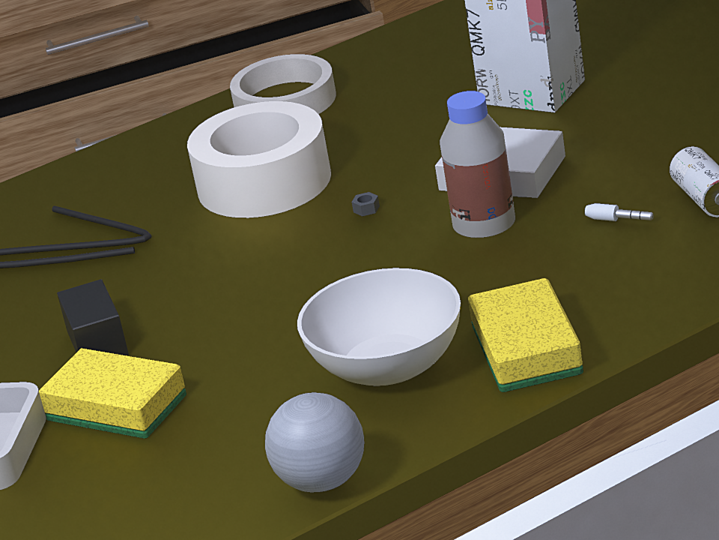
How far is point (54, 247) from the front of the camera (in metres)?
1.835

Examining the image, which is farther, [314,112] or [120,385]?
[314,112]

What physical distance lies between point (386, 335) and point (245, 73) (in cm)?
45.8

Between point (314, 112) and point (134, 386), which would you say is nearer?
point (134, 386)

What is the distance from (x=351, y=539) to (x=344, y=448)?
6.9 centimetres

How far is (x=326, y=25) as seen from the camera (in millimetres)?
3565

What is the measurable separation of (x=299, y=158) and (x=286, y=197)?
35 millimetres

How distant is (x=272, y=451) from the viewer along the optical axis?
146.9cm

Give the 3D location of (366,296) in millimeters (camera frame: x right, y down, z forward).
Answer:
(5, 20, 1645)

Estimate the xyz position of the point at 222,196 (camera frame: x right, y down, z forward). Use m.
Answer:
(-0.113, -0.061, 1.833)

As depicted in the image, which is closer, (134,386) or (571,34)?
(134,386)

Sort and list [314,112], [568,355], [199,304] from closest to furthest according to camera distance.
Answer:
1. [568,355]
2. [199,304]
3. [314,112]

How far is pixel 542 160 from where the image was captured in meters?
1.791

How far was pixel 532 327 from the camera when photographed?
1.576m

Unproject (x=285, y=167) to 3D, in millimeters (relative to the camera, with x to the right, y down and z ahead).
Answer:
(-61, -84, 1817)

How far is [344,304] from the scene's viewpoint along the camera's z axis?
5.382ft

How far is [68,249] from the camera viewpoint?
183.4 cm

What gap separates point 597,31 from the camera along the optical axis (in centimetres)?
203.3

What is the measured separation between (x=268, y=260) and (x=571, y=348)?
317 mm

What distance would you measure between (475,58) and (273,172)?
0.743ft

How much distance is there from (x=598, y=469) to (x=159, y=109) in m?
2.307

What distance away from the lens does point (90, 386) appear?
1.600 m

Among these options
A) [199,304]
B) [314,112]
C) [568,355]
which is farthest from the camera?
[314,112]
